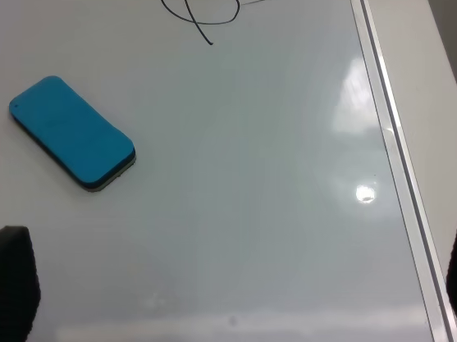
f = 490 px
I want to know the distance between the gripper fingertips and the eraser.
0.309 meters
